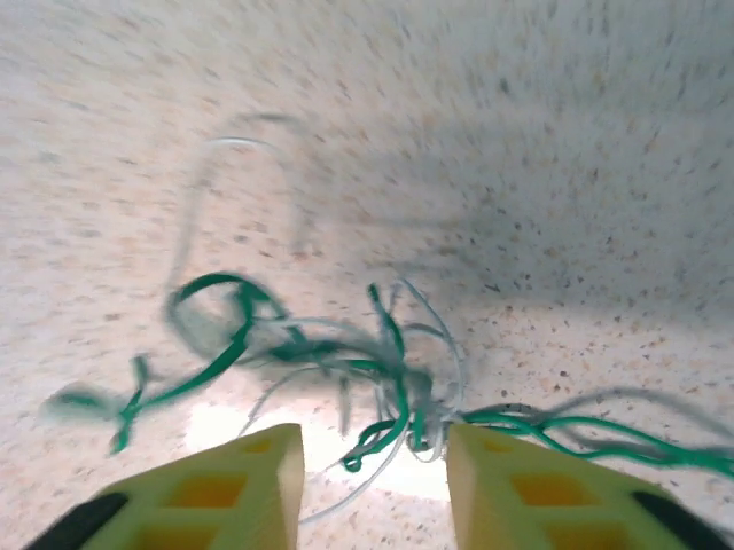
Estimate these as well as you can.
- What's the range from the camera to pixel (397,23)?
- In camera coordinates, pixel (397,23) has a depth of 0.157 metres.
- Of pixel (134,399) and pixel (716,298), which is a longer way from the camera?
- Between pixel (716,298) and pixel (134,399), the one that lies farther from the camera is pixel (134,399).
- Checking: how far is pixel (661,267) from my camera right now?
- Along the camera's viewing axis, pixel (661,267) is 0.144 metres out.
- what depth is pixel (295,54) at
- The range from the camera to pixel (295,54) is 0.165 metres.
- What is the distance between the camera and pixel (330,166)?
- The camera is separated from pixel (330,166) by 0.166 metres.
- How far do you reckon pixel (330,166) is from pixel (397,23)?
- Pixel (330,166) and pixel (397,23) sit about 0.055 metres from each other.
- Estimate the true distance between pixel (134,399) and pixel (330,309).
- From pixel (134,399) to pixel (330,309) it is 0.099 metres.
